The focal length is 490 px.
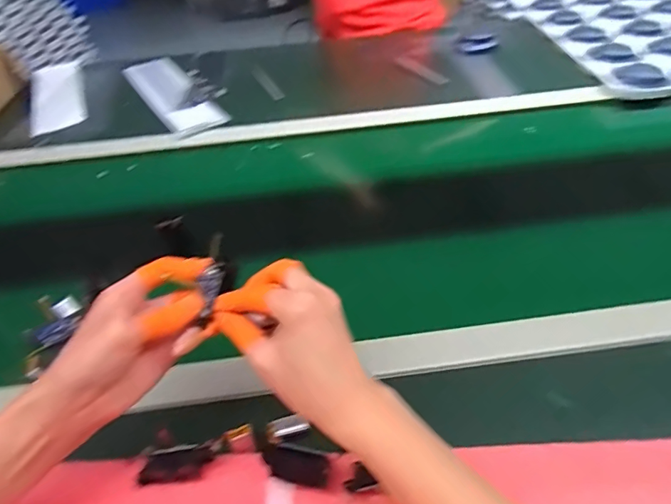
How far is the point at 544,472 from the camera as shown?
0.361 meters

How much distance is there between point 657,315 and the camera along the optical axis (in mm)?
465

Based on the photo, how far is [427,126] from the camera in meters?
0.763

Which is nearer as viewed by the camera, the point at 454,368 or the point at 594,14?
the point at 454,368

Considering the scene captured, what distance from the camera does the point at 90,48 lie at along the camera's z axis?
5.387 ft

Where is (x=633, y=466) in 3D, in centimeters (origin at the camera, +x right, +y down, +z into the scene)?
(22.0, 15.8, 35.7)

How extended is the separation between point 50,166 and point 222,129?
0.262 meters

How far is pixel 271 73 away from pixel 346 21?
32.3 cm

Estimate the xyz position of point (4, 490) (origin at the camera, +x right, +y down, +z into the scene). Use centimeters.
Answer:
(-20.3, 14.6, 30.6)

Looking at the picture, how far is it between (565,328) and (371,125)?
0.460m

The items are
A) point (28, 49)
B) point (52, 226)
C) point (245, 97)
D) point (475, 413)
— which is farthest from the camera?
point (28, 49)

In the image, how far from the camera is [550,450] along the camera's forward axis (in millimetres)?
369

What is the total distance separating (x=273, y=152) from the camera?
0.754m

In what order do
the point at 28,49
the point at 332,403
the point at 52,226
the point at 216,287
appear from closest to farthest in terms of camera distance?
the point at 332,403
the point at 216,287
the point at 52,226
the point at 28,49

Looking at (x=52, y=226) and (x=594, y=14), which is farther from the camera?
(x=594, y=14)

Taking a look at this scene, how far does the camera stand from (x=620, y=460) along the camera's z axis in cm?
36.0

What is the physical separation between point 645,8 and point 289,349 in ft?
3.708

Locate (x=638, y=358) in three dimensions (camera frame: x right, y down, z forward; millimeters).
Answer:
(271, 95, 434)

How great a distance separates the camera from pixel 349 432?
0.922 feet

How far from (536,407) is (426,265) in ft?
0.751

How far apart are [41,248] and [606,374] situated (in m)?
0.702

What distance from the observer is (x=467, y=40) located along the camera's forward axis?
946mm

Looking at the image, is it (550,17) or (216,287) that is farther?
(550,17)
